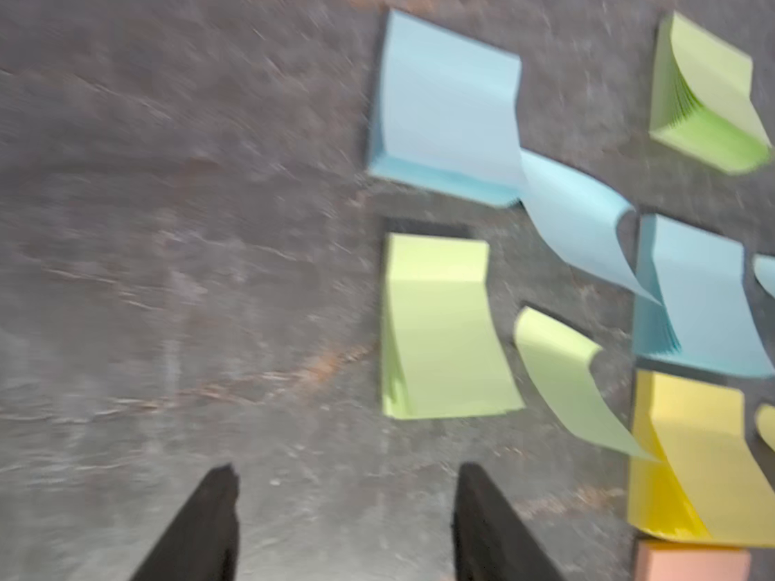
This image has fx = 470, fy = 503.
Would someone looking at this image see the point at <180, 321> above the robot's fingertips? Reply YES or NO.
YES.
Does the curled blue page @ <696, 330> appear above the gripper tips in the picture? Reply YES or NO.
YES.
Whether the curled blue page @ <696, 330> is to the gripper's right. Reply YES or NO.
YES
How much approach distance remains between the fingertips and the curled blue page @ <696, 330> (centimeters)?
Looks like 13.9 centimeters.
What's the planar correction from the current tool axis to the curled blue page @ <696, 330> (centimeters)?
It's 19.5 centimeters to the right and 7.2 centimeters down.
